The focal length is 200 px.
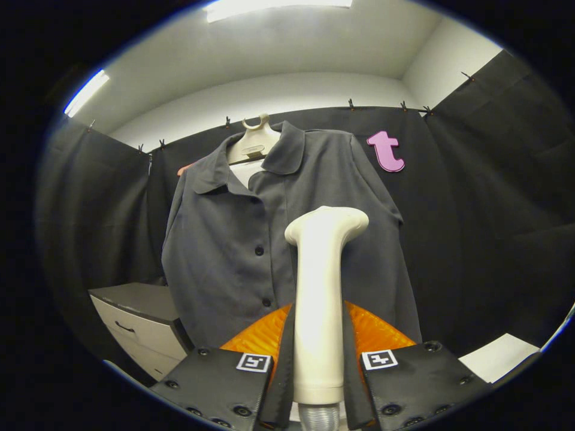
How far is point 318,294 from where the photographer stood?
0.11 m

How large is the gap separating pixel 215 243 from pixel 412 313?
14.42 inches

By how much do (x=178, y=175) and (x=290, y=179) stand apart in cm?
109.4

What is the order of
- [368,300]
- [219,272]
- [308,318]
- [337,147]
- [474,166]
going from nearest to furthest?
[308,318]
[368,300]
[219,272]
[337,147]
[474,166]

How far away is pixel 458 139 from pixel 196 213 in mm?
1262

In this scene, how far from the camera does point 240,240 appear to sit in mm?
307

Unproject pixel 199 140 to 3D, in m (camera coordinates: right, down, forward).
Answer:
(-0.615, -0.577, 1.155)

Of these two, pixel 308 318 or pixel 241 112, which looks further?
pixel 241 112

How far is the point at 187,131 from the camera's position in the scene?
152.4 cm

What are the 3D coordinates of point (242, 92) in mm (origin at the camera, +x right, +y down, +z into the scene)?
(-520, -1440, 1602)

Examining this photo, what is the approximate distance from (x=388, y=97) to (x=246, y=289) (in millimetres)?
2286

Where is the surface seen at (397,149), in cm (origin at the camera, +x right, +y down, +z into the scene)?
(58.0, -42.6, 89.1)

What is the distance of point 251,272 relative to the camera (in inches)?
11.25

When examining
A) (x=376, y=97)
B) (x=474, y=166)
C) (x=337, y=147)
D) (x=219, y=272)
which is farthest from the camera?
(x=376, y=97)

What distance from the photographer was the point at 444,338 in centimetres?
59.8

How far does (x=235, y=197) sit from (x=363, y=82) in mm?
2275

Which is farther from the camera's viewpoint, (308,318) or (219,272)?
(219,272)

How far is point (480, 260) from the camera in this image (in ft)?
1.89

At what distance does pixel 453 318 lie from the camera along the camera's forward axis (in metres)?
0.61

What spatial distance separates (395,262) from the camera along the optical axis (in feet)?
0.75

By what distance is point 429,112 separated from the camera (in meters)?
0.92

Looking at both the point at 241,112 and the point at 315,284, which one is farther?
the point at 241,112

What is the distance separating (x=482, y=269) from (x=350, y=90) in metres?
2.06
